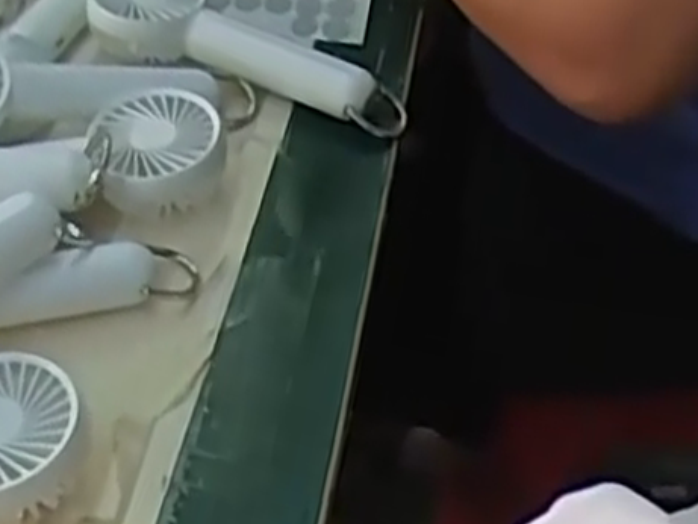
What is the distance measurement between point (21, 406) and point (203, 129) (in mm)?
146

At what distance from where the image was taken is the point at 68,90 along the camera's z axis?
46.7 centimetres

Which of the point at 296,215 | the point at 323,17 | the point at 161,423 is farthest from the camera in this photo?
the point at 323,17

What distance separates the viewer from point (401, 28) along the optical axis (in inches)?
22.11

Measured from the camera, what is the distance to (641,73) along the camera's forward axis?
48.5cm

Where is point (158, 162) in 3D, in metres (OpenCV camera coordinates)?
(-0.077, -0.040, 0.446)

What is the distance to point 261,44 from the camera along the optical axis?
50.5 cm

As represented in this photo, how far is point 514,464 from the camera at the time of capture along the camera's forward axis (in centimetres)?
106.1

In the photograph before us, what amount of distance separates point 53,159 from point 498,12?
0.688 feet

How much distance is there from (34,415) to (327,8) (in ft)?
0.936

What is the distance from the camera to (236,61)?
0.513 meters

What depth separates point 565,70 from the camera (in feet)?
1.630

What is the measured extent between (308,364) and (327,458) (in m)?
0.041

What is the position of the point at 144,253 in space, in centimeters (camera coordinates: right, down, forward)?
(-7.8, -0.3, 42.4)

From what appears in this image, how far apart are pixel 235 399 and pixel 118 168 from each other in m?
0.110

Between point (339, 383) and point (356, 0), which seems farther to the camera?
point (356, 0)

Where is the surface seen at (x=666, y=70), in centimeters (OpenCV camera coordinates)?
(13.4, -8.1, 48.0)

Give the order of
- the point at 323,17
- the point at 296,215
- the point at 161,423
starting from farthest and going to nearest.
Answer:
the point at 323,17 → the point at 296,215 → the point at 161,423

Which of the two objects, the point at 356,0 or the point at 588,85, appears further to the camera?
the point at 356,0

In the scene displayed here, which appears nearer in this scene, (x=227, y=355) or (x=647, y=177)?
(x=227, y=355)

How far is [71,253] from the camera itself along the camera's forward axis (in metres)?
0.418

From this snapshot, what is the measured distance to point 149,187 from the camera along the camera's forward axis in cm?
43.8

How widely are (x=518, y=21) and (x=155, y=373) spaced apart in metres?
0.223
